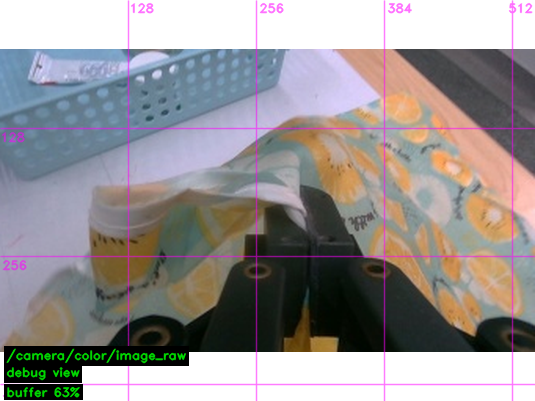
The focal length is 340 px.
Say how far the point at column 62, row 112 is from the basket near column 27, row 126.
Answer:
0.026m
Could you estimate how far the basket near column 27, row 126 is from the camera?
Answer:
0.246m
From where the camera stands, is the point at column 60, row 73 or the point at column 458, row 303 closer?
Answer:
The point at column 458, row 303
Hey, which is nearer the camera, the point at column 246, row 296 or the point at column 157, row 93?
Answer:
The point at column 246, row 296
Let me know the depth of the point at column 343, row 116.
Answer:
0.361m
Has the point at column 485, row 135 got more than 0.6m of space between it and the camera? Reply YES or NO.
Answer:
NO
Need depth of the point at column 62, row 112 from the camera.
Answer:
0.252m
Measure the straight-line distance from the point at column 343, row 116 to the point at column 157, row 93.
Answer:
0.188m
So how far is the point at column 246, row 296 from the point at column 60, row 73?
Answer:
0.384m
